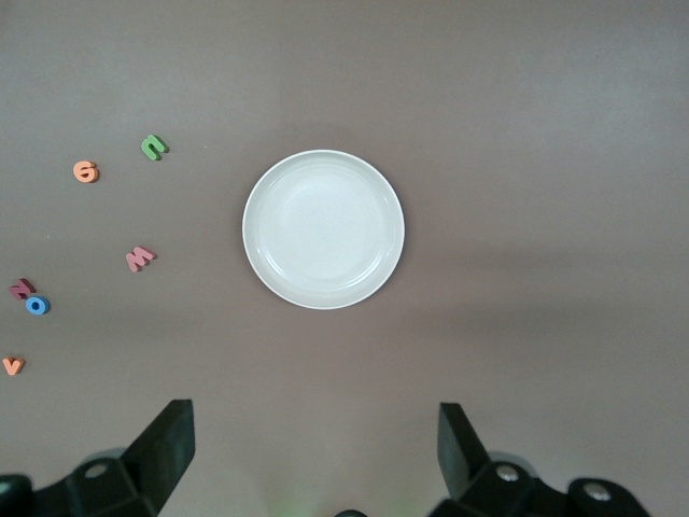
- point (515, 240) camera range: 53.9 centimetres
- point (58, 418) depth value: 60.0 centimetres
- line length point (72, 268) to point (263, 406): 31.8 centimetres
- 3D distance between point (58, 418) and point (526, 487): 70.4 centimetres
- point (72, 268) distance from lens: 54.7 centimetres
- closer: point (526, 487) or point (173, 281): point (526, 487)
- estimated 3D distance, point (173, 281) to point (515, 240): 45.2 centimetres
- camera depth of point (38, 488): 62.8 centimetres
